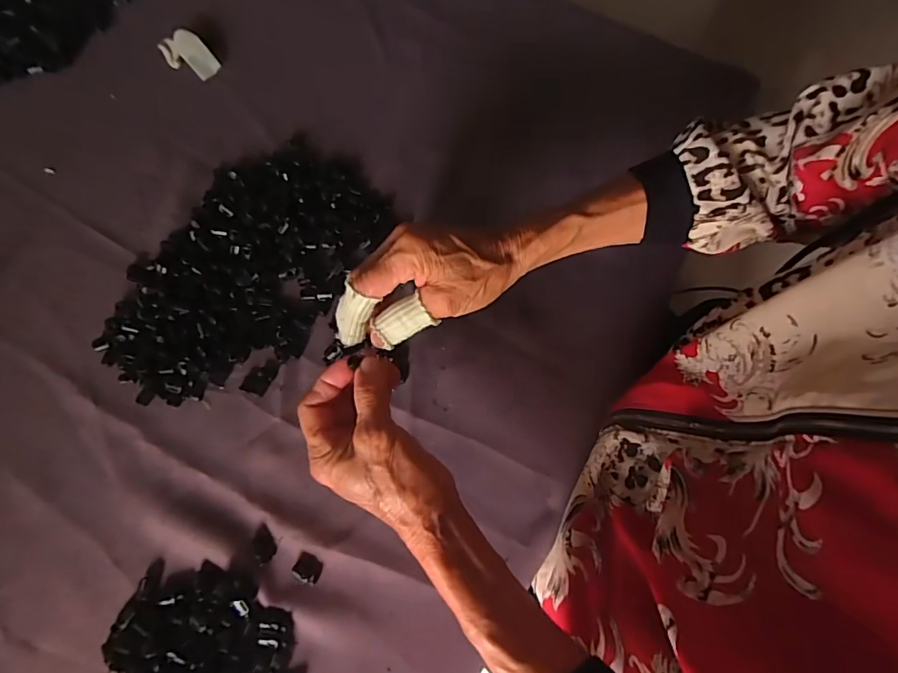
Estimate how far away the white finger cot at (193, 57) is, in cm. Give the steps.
Edge pixels: (173, 32), (210, 78)
Actual size: about 6.1 cm
Size in the image = sqrt((210 - 173)^2 + (78 - 32)^2) = 59 px
Focal length: about 480 px
Depth = focal length * actual size / size in the image = 480 * 6.1 / 59 = 49.6 cm
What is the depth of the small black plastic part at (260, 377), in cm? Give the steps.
Edge pixels: (273, 358), (249, 393)
Actual size: about 3.6 cm
Size in the image = sqrt((273 - 249)^2 + (393 - 358)^2) = 42 px
Depth = focal length * actual size / size in the image = 480 * 3.6 / 42 = 41.1 cm
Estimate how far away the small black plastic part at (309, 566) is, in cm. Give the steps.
Edge pixels: (316, 555), (301, 581)
Actual size: about 2.3 cm
Size in the image = sqrt((316 - 301)^2 + (581 - 555)^2) = 30 px
Depth = focal length * actual size / size in the image = 480 * 2.3 / 30 = 36.8 cm
